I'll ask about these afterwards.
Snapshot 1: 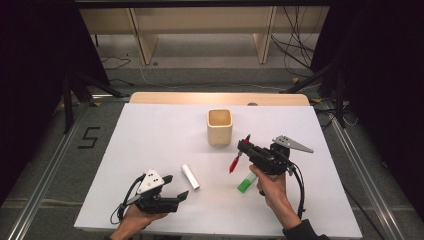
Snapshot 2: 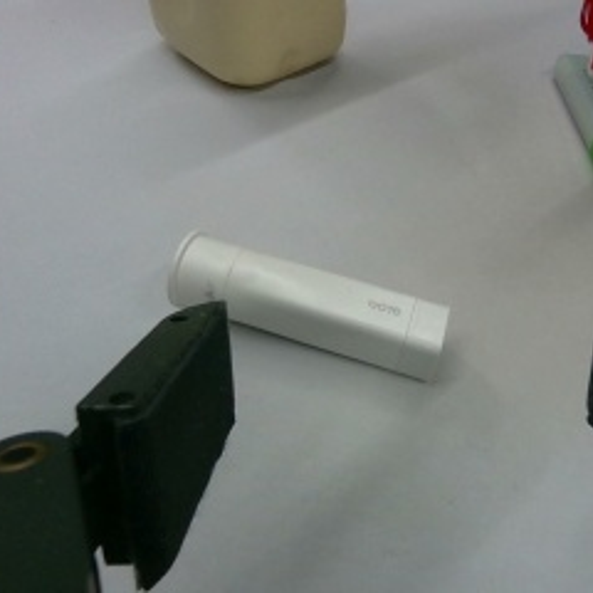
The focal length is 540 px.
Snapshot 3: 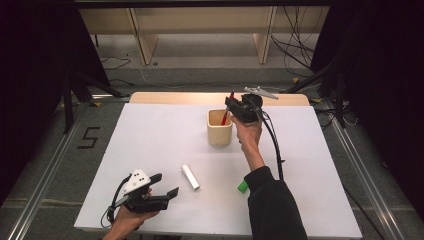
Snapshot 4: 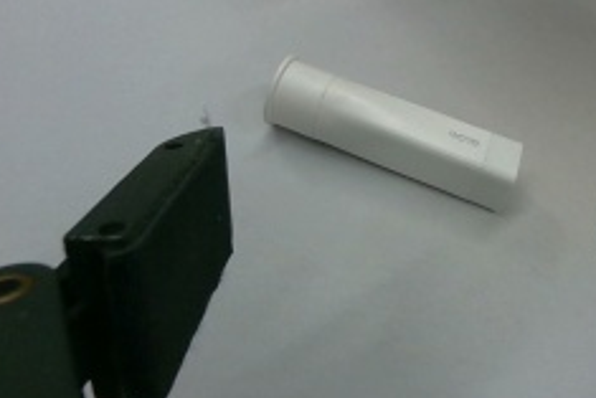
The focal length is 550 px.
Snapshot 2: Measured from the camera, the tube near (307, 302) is 6.6 inches away.
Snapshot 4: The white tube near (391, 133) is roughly 0.9 inches across.
